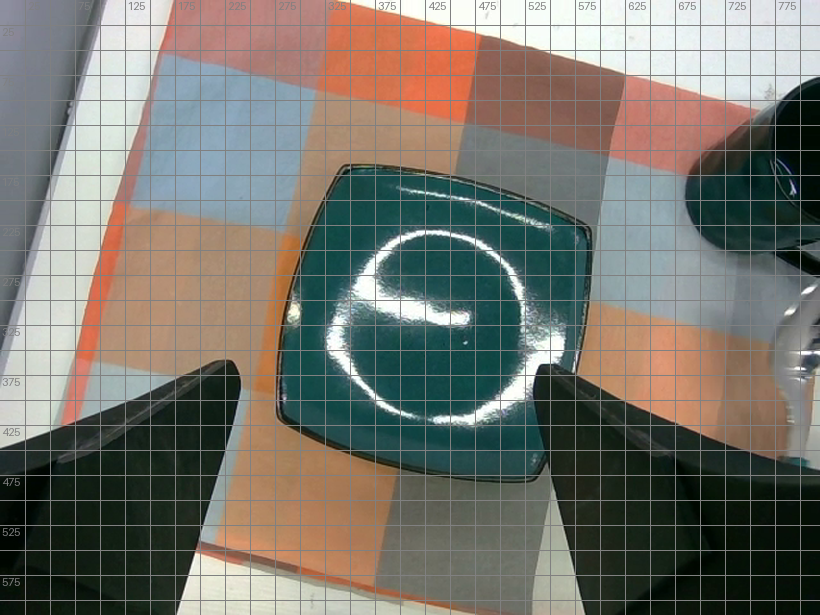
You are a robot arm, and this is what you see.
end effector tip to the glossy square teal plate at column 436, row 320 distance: 6.5 inches
